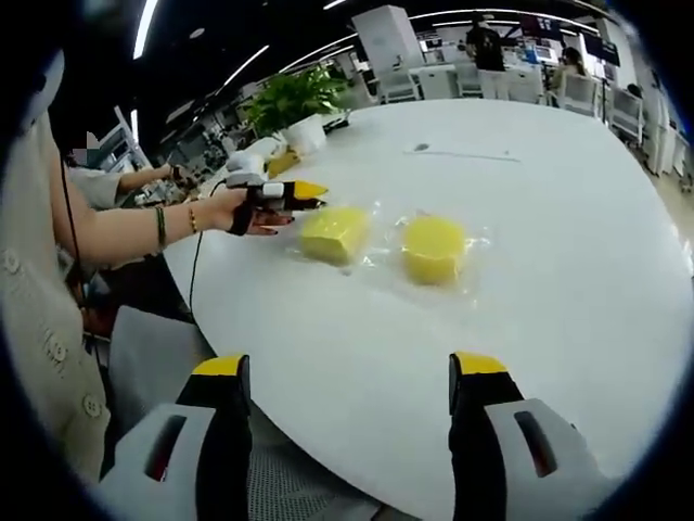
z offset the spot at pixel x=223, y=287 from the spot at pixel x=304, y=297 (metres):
0.096
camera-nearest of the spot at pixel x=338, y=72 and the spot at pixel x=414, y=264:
spot at pixel x=414, y=264
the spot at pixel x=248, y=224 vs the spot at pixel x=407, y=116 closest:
spot at pixel x=248, y=224
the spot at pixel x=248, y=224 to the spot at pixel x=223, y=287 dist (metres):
0.142
